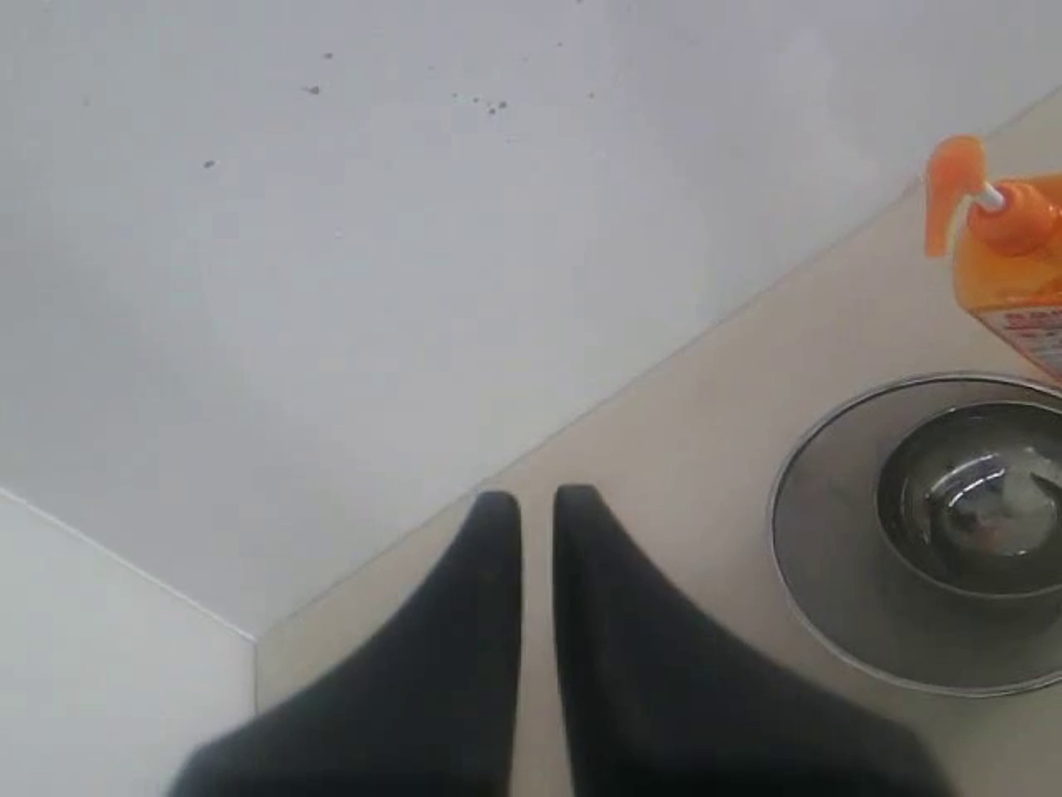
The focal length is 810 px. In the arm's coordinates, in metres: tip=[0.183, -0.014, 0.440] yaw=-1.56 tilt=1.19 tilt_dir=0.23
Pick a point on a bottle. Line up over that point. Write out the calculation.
Bottle: at (1023, 264)
Going straight down, the gripper lands: below the picture
Offset right in the picture ≈ 0.145 m
Offset up in the picture ≈ 0.274 m
Picture right, in the arm's axes = (cos(yaw), sin(yaw)) = (cos(-1.56), sin(-1.56)) = (0.011, -1.000)
Picture up, in the arm's axes = (-sin(yaw), cos(yaw)) = (1.000, 0.011)
Move = offset right × picture right + offset up × picture up = 0.145 × (0.011, -1.000) + 0.274 × (1.000, 0.011) = (0.276, -0.142) m
New position = tip + move = (0.183, -0.014) + (0.276, -0.142) = (0.459, -0.156) m
Length of the move = √(0.276² + (-0.142)²) = 0.310 m
Lined up before moving (within 0.02 m)? 0.310 ≥ 0.02, so no
